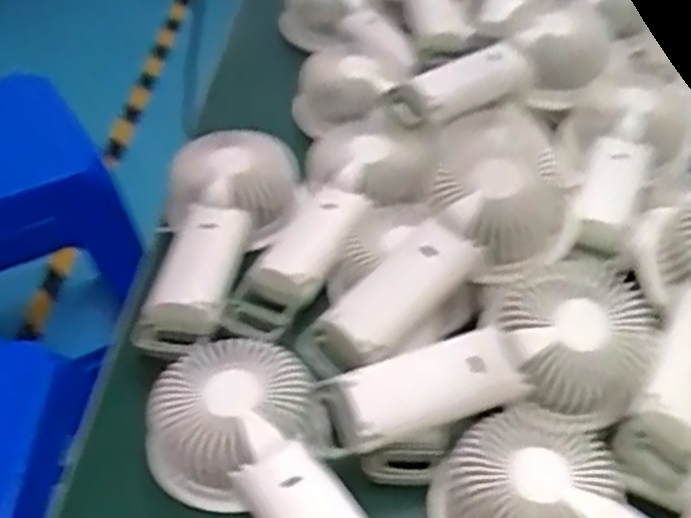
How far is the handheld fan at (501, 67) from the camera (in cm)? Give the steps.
Edges: (417, 115), (606, 23)
Real size ≈ 14.7 cm
Size in pixels = √((606 - 417)² + (115 - 23)²) = 210 px
Focal length ≈ 770 px
Distance = focal length · real size / size in pixels = 770 · 14.7 / 210 = 53.9 cm
